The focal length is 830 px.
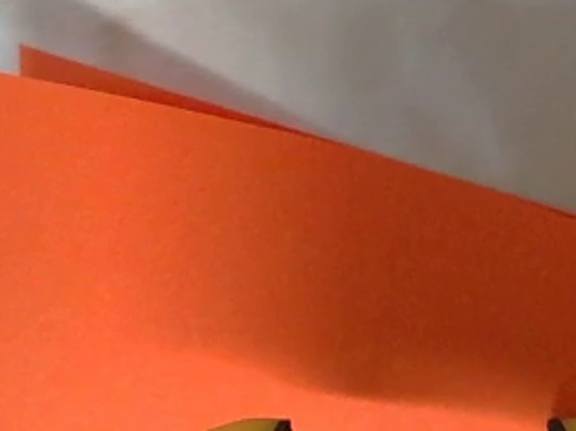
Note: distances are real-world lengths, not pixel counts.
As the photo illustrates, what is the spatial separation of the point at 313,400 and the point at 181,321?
0.022 metres

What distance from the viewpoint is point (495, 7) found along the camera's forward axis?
79 millimetres

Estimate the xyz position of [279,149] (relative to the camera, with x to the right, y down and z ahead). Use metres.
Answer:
(-0.001, -0.008, 0.100)

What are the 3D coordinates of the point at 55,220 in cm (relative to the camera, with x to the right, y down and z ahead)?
(-3.3, 0.0, 12.6)

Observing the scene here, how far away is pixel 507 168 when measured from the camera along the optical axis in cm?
8.4

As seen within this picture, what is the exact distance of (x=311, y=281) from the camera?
103 millimetres

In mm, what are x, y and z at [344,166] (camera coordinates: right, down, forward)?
(7, -6, 95)

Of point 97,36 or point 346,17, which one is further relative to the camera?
point 97,36

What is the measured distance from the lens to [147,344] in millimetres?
123

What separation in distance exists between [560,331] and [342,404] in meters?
0.032

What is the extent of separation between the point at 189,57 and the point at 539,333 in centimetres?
5.3

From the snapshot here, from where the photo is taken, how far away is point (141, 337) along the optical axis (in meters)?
0.123

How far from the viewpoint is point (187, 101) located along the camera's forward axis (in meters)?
0.106

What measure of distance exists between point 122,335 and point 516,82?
7.1 centimetres

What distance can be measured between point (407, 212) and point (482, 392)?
0.89 inches

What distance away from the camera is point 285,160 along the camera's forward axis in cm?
10.0

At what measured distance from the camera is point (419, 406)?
10.0 centimetres

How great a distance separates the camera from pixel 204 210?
0.109m

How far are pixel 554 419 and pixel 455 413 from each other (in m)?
0.013

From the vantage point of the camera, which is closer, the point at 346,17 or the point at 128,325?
the point at 346,17
